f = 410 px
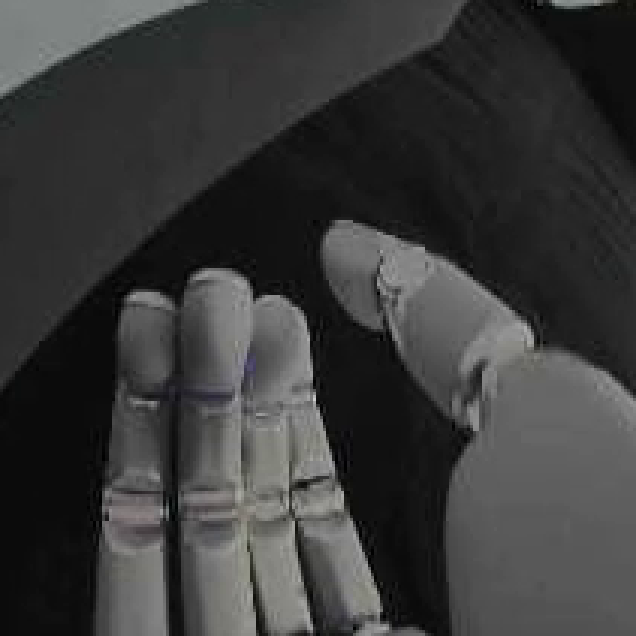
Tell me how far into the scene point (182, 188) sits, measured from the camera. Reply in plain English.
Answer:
Looks like 33.9 centimeters.
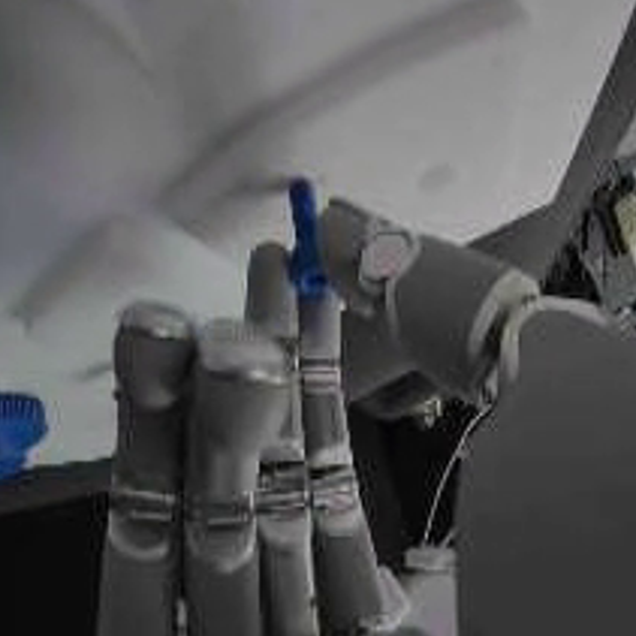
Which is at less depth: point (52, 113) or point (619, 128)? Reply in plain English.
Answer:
Point (52, 113), by the look of it.
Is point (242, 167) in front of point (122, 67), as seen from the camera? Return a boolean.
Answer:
False
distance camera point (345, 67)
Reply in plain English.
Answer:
Approximately 10.0 centimeters.
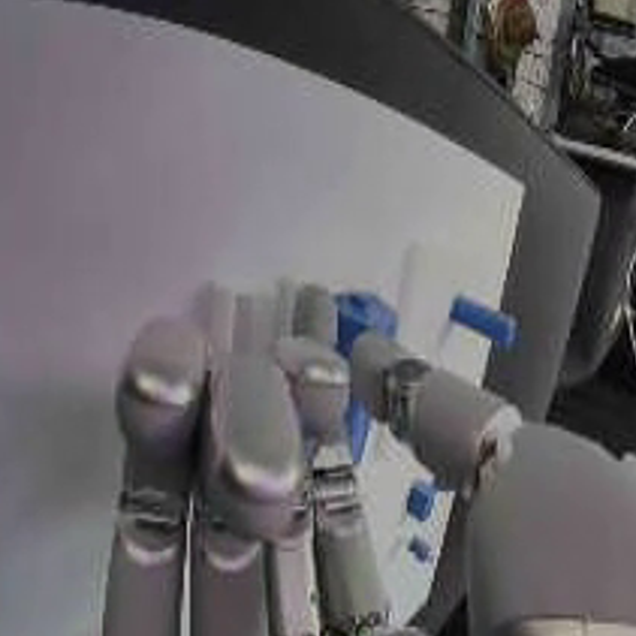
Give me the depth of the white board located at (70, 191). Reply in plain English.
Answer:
That's 10.2 centimeters.
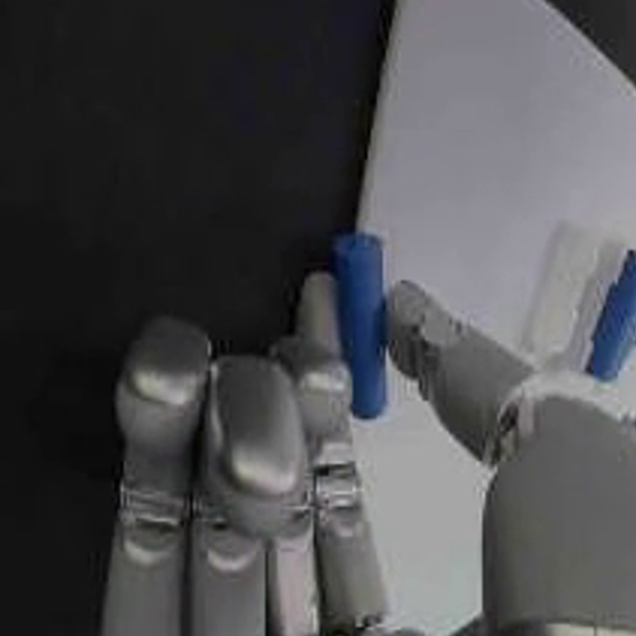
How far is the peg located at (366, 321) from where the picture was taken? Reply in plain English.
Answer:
Around 13.3 centimeters.
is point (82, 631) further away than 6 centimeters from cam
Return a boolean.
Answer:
True
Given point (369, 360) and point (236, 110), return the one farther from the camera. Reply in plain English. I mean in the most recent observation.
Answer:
The farther one is point (369, 360).
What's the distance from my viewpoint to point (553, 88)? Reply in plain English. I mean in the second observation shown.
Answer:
13.0 centimeters, roughly.
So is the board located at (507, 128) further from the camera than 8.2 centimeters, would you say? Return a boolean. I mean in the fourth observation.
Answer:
True
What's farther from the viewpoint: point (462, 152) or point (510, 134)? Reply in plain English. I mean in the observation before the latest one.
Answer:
Point (510, 134).
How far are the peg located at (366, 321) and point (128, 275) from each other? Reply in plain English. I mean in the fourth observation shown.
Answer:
Best guess: 7.4 centimeters.
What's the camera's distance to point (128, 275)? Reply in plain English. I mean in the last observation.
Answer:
Depth: 11.1 centimeters.
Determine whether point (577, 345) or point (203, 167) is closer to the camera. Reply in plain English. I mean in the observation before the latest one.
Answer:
The nearer one is point (203, 167).
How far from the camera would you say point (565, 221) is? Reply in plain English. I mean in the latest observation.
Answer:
Depth: 16.8 centimeters.
